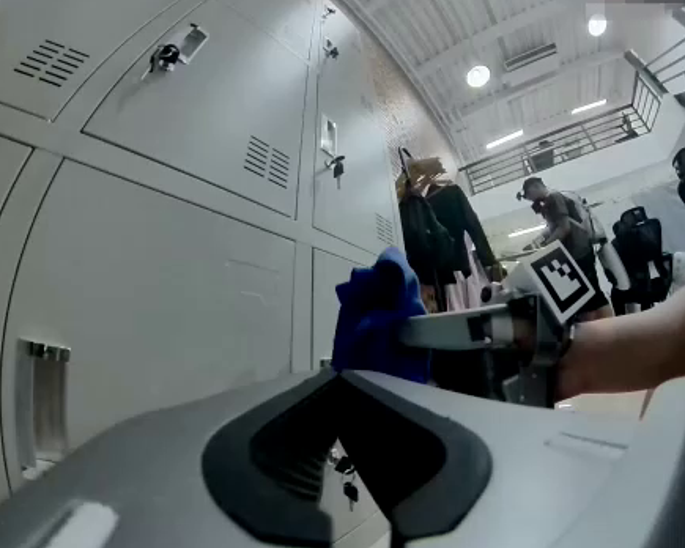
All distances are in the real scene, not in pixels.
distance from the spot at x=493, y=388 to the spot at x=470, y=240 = 5.0 ft.
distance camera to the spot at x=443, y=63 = 10.6 ft.
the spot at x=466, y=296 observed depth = 4.8 ft.
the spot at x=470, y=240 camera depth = 4.9 ft.
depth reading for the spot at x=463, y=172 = 14.6 ft.
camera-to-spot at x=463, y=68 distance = 10.6 ft.
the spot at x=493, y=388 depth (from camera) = 0.6 ft.
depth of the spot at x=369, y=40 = 9.6 ft.
